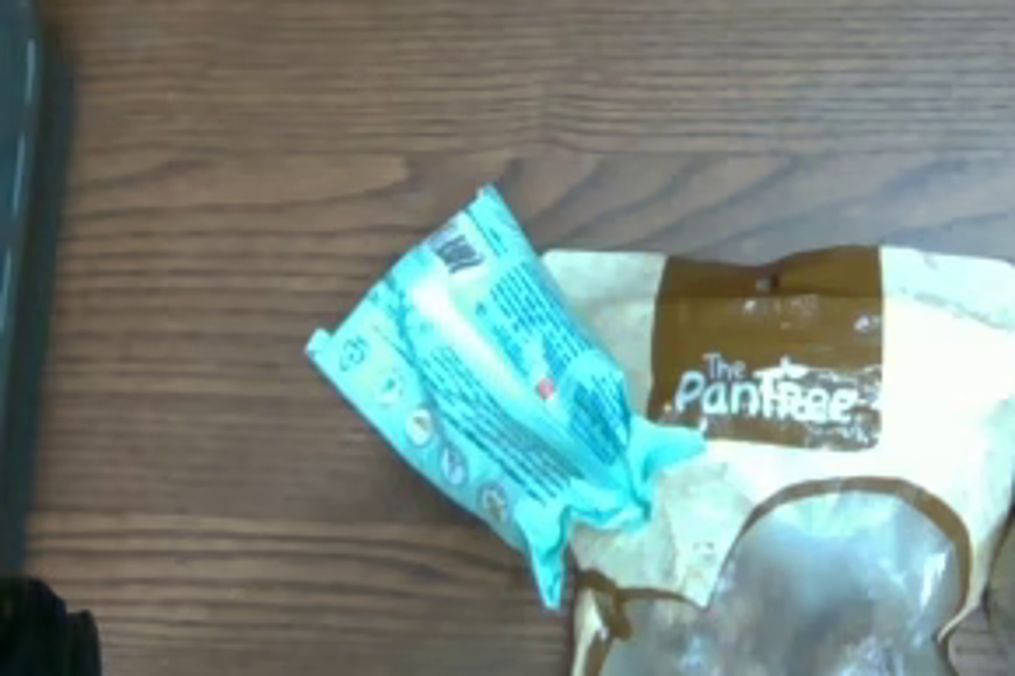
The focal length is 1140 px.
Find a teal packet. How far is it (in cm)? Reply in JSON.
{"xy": [463, 362], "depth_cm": 33.5}
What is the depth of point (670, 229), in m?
0.38
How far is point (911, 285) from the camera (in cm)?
34.3
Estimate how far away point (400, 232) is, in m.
0.39
